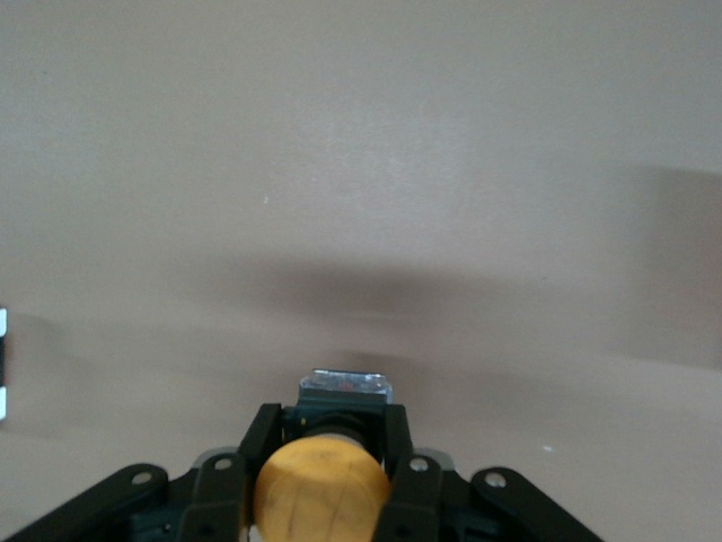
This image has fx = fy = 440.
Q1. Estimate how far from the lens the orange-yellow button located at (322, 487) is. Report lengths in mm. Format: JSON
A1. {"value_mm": 118}

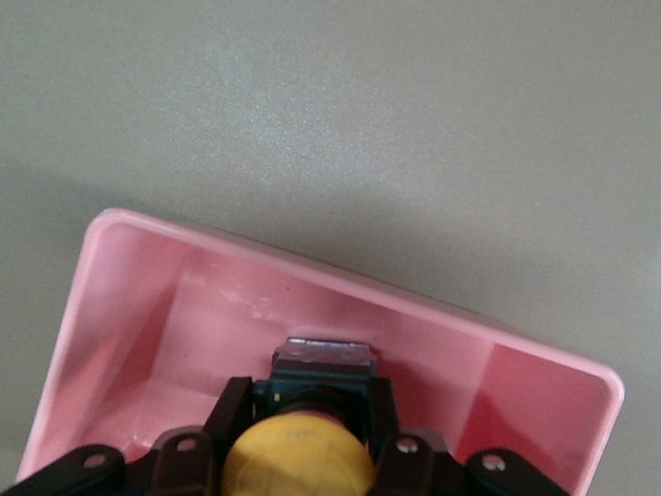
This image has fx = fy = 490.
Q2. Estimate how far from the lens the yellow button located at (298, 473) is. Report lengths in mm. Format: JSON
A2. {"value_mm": 120}

